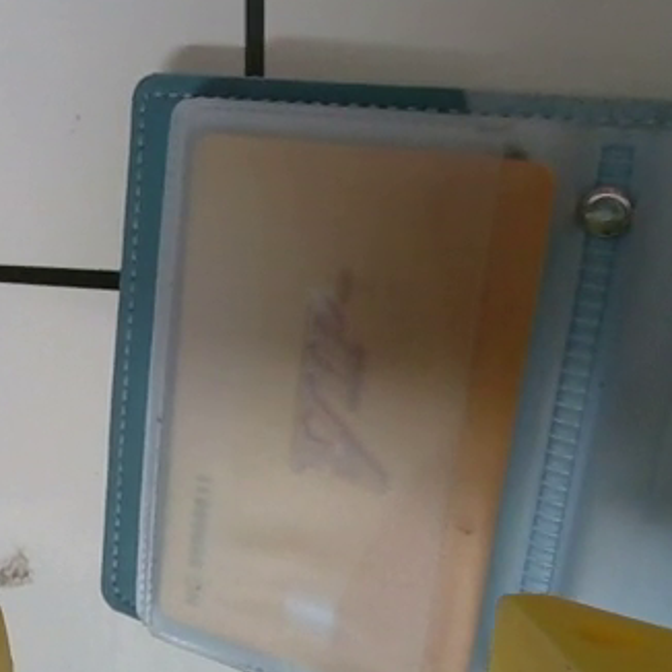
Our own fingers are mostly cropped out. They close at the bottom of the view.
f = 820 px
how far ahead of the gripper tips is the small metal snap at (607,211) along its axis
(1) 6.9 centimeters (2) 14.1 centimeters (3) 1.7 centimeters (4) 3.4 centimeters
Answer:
4
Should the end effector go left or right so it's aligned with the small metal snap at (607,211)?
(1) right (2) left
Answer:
1
